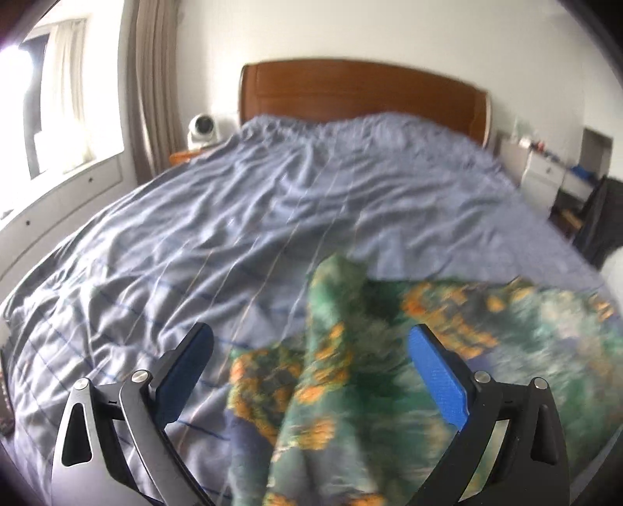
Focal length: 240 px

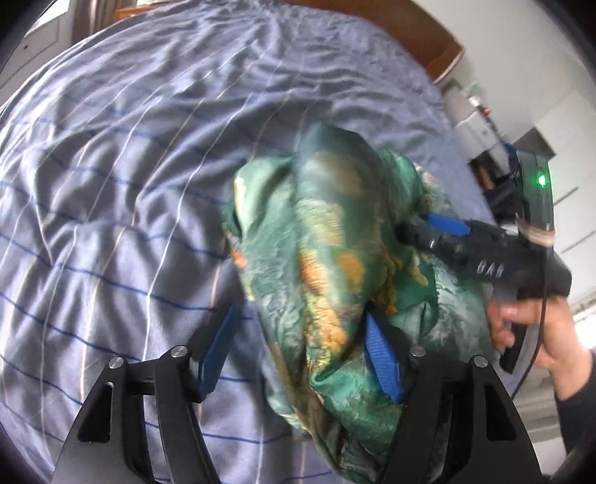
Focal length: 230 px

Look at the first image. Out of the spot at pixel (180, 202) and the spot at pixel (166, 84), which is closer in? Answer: the spot at pixel (180, 202)
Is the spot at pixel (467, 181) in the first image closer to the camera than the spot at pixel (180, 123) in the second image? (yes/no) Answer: no
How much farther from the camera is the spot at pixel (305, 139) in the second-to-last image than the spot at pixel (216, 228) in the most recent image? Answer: 965 millimetres
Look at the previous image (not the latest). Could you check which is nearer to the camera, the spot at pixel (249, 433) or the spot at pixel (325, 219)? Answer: the spot at pixel (249, 433)
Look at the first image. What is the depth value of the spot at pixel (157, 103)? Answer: 1337 millimetres
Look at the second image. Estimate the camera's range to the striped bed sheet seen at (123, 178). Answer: 162 millimetres
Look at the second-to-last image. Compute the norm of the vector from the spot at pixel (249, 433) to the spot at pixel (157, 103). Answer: 2157 millimetres
